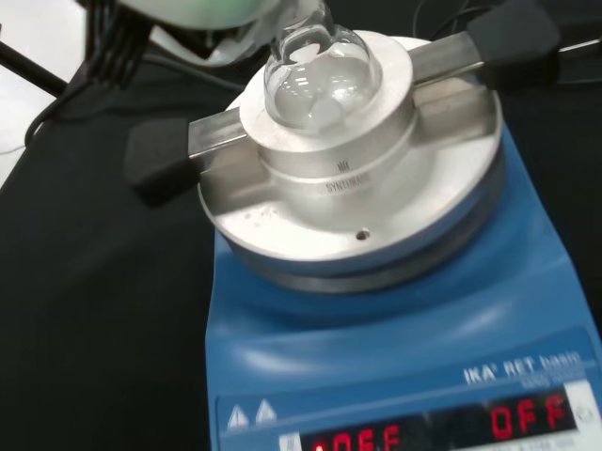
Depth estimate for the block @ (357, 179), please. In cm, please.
Somewhere near 24.4 cm.

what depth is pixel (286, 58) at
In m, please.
Looks like 0.245 m.

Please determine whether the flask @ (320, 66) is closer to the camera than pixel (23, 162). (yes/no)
yes

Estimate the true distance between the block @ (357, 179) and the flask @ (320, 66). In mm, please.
Estimated: 50 mm.

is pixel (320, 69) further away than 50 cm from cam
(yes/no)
no

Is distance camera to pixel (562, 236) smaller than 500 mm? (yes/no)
yes

